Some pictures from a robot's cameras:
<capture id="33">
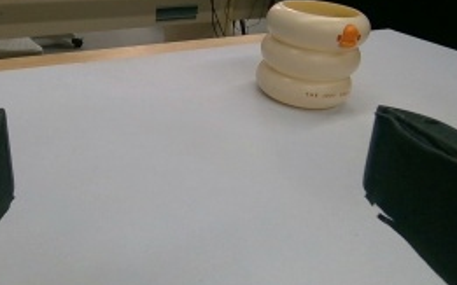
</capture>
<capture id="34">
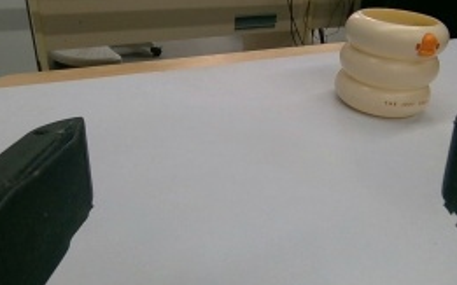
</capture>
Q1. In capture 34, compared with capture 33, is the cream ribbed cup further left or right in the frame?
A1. right

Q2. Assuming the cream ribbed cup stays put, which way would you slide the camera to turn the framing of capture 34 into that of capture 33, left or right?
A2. right

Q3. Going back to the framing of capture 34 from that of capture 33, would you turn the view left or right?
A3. left

